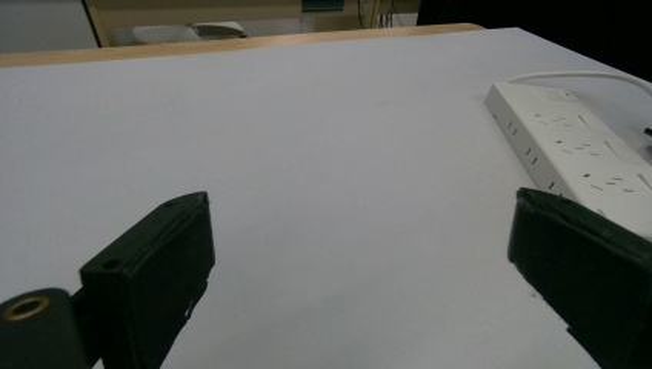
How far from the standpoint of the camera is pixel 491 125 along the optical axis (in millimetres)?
341

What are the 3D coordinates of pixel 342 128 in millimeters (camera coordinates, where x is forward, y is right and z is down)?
(310, 15, -52)

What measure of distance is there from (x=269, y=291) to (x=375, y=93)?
0.858 ft

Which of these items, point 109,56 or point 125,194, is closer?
point 125,194

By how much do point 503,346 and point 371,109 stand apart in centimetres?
23.7

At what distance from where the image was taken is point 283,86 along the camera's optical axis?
36.0cm

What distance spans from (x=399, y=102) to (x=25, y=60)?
427 millimetres

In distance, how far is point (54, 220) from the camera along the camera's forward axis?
0.203 metres

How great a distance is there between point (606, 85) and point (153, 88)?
0.569 metres

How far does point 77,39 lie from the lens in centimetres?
114.6

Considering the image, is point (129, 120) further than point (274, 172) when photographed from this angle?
Yes

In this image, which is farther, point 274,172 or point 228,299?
point 274,172

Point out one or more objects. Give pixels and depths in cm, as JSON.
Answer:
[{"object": "strip", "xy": [577, 154], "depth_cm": 26.9}]

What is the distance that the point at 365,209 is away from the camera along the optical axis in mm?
234

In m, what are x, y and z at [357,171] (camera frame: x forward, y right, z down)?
(0.265, 0.025, -0.011)

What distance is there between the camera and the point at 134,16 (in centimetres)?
122.0

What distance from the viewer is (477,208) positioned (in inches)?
9.67

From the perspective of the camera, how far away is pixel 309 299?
18.1 centimetres
